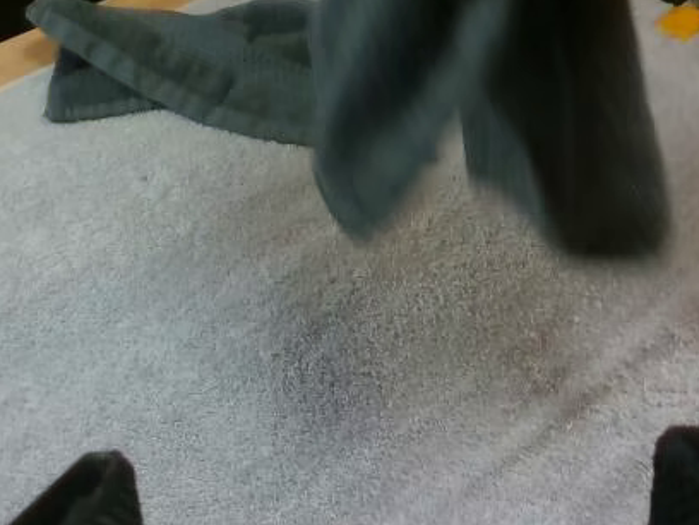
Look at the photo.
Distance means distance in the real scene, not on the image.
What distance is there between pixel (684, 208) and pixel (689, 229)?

0.7 inches

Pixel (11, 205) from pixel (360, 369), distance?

9.6 inches

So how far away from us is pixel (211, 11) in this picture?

30.3 inches

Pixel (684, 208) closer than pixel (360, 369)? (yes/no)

no

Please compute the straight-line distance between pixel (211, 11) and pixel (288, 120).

6.2 inches

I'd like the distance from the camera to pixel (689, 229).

23.4 inches

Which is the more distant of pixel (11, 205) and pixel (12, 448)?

pixel (11, 205)

